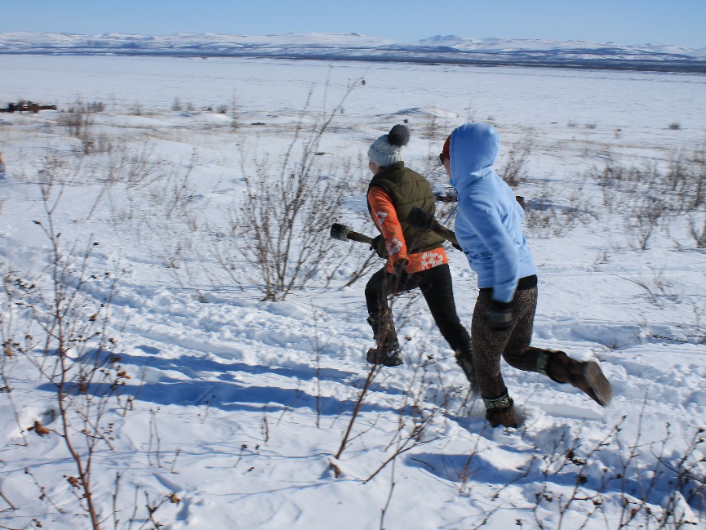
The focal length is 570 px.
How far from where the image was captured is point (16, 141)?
1263 centimetres

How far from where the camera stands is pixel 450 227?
25.5 feet

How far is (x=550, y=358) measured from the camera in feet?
9.40

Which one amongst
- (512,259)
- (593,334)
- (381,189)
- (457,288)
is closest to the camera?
(512,259)

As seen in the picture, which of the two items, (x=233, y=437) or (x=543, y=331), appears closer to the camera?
(x=233, y=437)

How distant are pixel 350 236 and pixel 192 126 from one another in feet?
51.8

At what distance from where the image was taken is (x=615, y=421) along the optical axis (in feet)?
10.4

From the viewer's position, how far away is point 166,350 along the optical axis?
408cm

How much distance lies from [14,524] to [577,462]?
7.24 ft

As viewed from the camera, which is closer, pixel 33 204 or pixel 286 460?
pixel 286 460

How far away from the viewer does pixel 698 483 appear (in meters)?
2.65

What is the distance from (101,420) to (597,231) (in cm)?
674

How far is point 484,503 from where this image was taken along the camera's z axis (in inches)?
93.1

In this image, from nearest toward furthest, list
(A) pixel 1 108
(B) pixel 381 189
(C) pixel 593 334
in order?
(B) pixel 381 189 < (C) pixel 593 334 < (A) pixel 1 108

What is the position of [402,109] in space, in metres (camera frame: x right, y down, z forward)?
(2.44, -7.61, 27.81)

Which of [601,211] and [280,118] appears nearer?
[601,211]

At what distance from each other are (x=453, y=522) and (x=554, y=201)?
27.2 ft

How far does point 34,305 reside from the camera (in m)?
4.88

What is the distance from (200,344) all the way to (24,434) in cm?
160

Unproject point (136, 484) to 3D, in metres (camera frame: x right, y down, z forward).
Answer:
(-0.88, 0.90, 2.31)

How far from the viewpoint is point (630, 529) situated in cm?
221

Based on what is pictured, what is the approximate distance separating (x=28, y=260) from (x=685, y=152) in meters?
16.3

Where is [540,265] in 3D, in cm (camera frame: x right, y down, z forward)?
(200, 1, 605)
